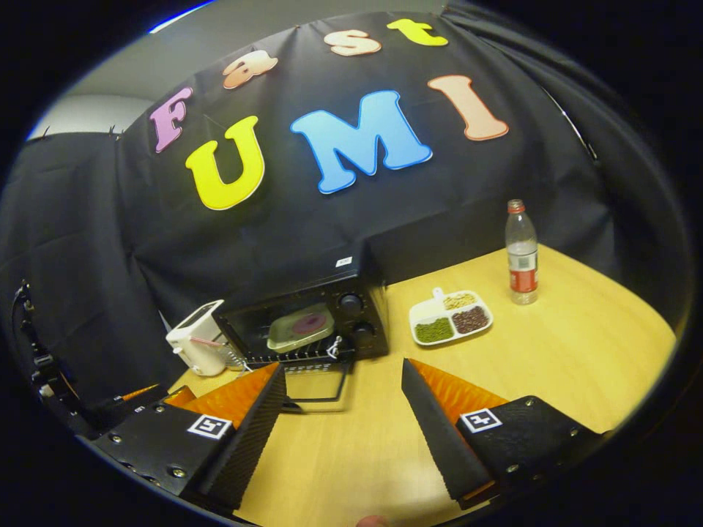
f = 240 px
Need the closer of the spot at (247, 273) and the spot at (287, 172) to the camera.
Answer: spot at (287, 172)
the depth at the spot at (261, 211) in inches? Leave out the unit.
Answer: 26.6
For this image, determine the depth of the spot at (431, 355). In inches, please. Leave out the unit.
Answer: 14.4
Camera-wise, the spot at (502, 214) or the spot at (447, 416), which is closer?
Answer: spot at (447, 416)
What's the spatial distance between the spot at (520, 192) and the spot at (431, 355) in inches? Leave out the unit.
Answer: 24.0
